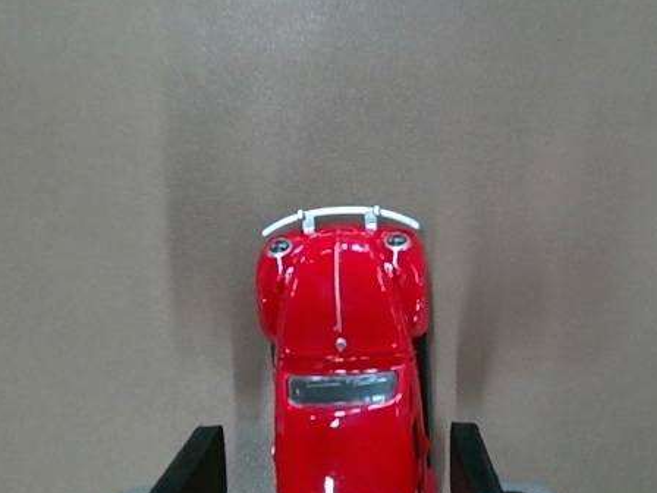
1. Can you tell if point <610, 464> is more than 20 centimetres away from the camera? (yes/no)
No
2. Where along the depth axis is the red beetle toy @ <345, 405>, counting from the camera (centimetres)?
13.4 centimetres or so.
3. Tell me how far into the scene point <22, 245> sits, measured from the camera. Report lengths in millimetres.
174 millimetres from the camera.
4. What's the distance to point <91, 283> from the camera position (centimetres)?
Its depth is about 17.3 centimetres.
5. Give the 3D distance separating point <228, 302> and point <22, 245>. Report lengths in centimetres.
approx 6.3 centimetres
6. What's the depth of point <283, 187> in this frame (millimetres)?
165 millimetres, roughly.
